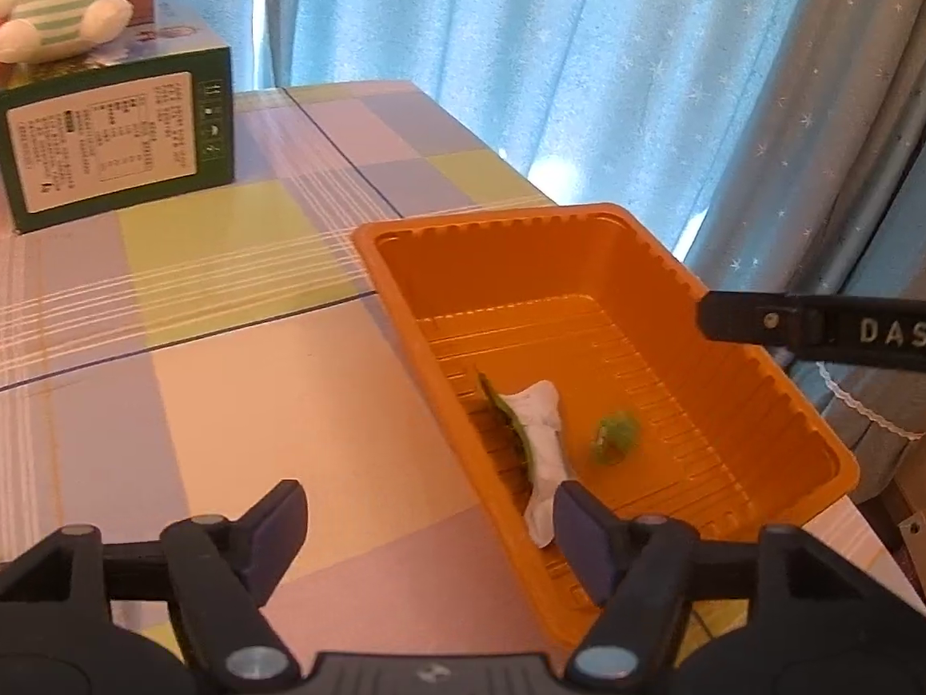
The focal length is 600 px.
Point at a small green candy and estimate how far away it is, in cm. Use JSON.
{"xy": [616, 438], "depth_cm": 34.0}
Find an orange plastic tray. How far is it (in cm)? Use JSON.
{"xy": [662, 335], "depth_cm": 39.6}
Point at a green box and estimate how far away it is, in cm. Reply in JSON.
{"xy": [117, 142], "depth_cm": 41.5}
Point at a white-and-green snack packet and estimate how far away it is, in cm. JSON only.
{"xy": [540, 438], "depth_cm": 31.6}
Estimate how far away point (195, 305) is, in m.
0.39
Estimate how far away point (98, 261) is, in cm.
40.1
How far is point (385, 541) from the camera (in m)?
0.29
